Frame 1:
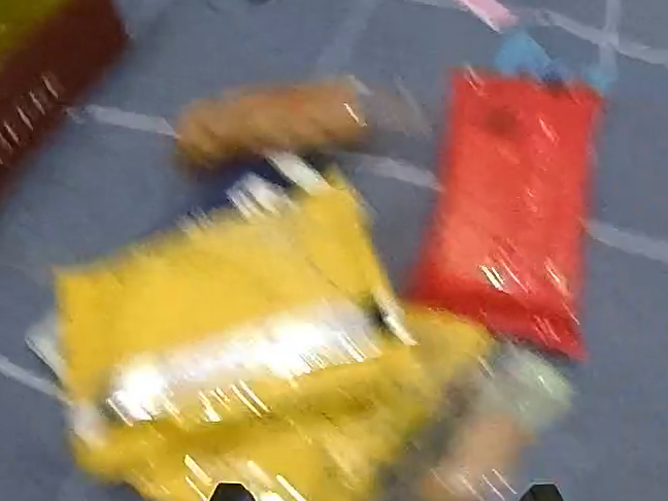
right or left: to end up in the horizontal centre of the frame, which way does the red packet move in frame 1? Left.
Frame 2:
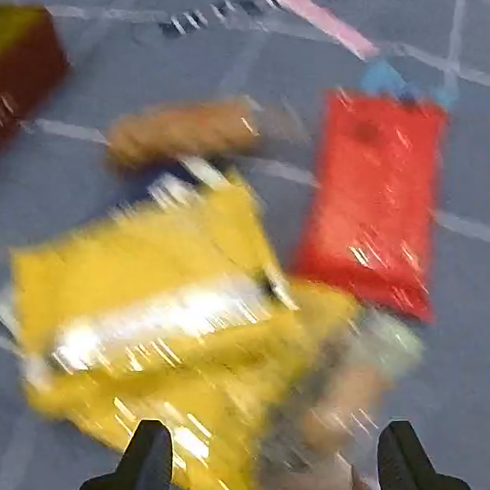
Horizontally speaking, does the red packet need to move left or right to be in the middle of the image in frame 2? Left.
